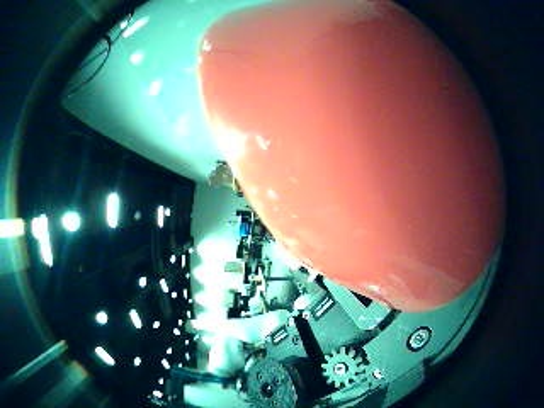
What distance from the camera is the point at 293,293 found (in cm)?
227.6

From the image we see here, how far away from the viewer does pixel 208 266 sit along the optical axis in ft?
16.459

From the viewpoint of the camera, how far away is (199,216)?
17.608ft

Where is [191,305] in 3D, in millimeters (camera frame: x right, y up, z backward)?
(-3823, -4993, -4389)

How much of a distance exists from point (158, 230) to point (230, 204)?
3.006 meters

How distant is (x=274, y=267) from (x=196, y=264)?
12.741ft

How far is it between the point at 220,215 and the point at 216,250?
1.602 m

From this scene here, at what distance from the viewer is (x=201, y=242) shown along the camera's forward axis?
17.209 ft

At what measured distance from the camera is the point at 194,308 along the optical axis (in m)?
4.357

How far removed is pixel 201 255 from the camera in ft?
16.779

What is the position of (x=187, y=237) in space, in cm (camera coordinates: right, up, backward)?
(-380.0, -164.5, -513.3)

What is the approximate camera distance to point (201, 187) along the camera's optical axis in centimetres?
550.3

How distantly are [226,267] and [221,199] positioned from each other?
2.949 metres

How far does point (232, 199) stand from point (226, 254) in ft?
7.890

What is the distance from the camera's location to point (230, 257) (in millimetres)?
5175

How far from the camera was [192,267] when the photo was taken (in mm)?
4937

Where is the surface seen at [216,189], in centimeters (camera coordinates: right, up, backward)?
(-245.0, 52.9, -554.3)
